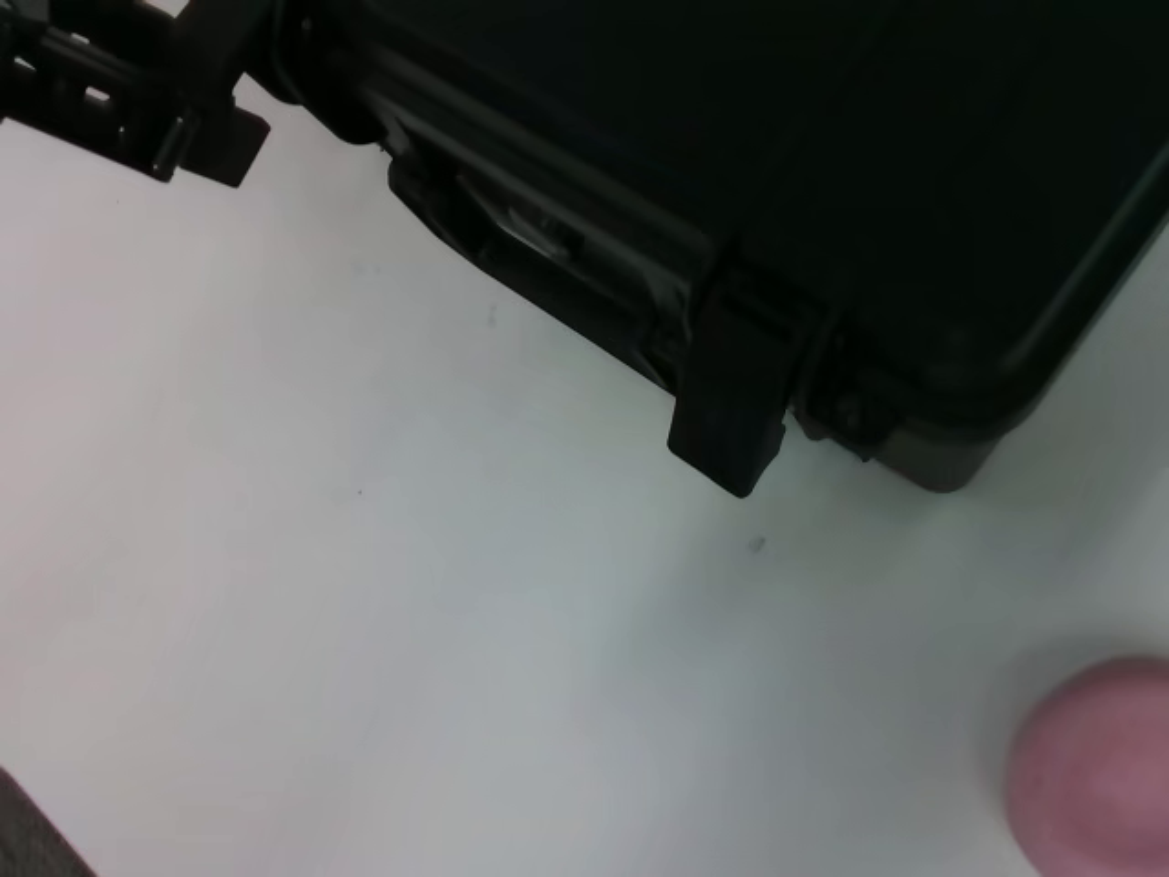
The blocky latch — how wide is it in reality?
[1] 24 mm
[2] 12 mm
1

